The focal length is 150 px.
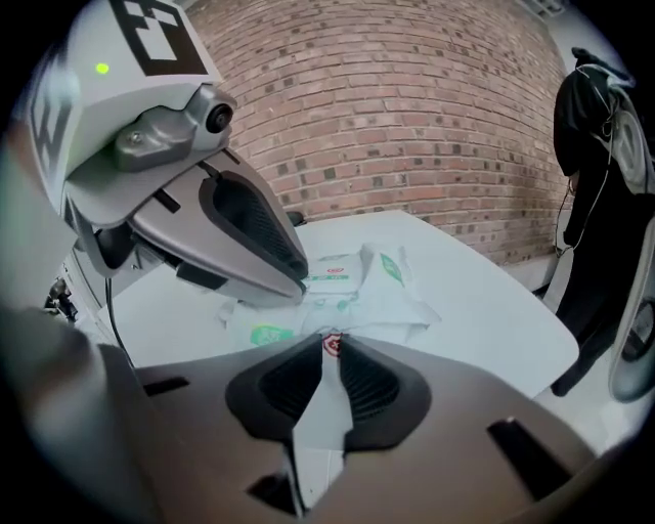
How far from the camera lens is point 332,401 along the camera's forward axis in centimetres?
7.6

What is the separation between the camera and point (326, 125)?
1.504 feet

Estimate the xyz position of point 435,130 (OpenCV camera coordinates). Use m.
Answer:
(0.401, -0.507, 0.425)

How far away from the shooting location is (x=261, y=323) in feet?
0.334

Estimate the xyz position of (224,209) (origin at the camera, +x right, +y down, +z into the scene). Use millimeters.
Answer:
(-75, -36, 93)

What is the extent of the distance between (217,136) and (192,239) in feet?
0.215

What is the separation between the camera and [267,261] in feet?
0.269

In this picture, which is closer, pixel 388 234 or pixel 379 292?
pixel 379 292

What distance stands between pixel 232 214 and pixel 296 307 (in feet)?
0.269

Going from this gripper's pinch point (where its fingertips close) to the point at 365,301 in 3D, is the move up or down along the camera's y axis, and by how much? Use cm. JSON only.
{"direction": "up", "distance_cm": 2.2}

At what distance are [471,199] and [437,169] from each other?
8.76 inches

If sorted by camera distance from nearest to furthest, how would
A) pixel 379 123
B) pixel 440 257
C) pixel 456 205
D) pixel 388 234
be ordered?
pixel 440 257, pixel 388 234, pixel 379 123, pixel 456 205

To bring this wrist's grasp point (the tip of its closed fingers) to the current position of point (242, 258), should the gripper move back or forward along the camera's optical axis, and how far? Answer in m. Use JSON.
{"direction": "back", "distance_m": 0.038}

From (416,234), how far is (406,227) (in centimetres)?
6.0

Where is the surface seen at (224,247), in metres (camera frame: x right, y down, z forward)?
(-0.048, -0.006, 0.062)

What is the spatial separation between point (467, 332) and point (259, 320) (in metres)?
0.160

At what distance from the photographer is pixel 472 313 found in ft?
0.345

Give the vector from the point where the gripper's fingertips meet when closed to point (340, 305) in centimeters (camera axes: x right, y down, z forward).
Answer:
(1.3, -1.8, 1.0)

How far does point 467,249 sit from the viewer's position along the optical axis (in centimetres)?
20.1

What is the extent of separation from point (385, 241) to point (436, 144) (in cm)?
54.0

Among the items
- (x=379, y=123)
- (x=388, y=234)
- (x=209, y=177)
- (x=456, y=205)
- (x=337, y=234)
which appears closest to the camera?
(x=209, y=177)

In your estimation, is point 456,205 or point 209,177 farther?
point 456,205

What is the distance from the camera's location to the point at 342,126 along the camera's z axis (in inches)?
18.00

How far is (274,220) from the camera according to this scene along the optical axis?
0.107 meters

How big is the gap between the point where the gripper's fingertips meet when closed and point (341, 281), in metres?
0.042

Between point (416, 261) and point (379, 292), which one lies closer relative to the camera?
point (379, 292)

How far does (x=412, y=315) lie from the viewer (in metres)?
0.107
